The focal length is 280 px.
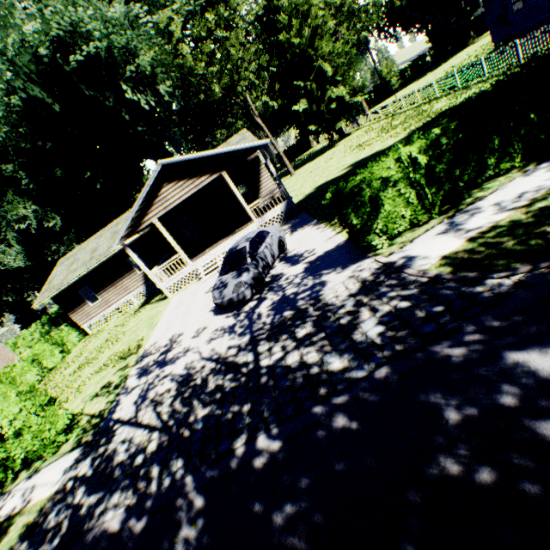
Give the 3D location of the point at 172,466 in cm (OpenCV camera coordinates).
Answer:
(-206, 383, 551)

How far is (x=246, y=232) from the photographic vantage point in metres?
17.3

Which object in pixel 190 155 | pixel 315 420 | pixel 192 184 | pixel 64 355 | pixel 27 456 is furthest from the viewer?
pixel 64 355

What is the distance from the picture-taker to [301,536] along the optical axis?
3.36 meters

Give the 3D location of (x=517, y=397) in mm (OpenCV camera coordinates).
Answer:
(2888, 1457, 3271)

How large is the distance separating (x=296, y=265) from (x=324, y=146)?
42.0 m

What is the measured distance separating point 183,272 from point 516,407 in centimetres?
1704

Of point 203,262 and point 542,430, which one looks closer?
point 542,430

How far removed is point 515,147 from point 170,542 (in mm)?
11048

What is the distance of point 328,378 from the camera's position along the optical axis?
5.10m

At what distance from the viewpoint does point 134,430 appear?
7.40 metres

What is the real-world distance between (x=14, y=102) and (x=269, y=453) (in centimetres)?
3801

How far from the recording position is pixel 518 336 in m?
3.83

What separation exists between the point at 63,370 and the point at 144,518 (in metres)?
18.1

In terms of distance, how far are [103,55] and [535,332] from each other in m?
33.2

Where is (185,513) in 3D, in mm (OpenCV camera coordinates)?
(-1472, 3909, 4508)

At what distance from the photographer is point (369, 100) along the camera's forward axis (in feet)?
191

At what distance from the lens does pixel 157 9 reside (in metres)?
33.1

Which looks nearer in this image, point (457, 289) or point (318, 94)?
point (457, 289)

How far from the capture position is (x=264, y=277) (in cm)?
1081

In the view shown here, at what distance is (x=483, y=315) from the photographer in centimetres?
438

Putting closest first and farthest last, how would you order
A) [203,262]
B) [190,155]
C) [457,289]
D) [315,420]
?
[315,420] < [457,289] < [190,155] < [203,262]

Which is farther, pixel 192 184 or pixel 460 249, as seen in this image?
pixel 192 184
